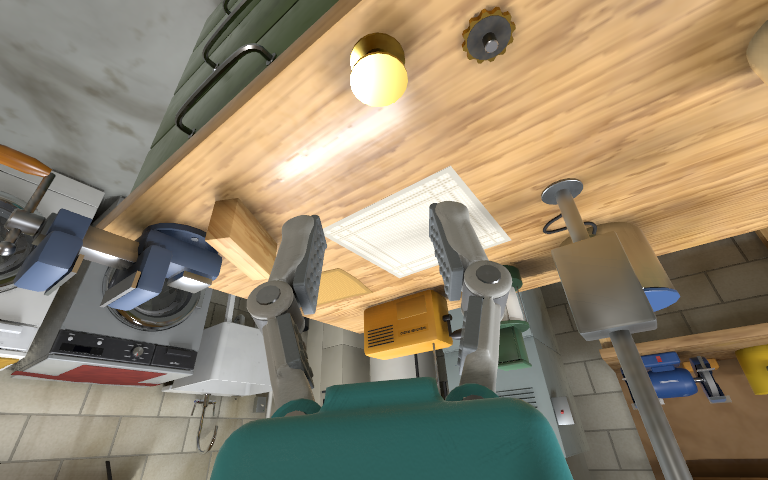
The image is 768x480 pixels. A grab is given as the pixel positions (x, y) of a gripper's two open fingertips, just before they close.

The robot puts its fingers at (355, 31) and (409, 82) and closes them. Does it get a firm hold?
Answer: Yes

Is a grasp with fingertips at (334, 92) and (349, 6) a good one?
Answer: No

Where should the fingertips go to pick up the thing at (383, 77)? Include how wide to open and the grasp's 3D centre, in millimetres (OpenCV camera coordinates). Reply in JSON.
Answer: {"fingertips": [[340, 68], [416, 62]], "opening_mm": 74, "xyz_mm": [-6, -169, 325]}

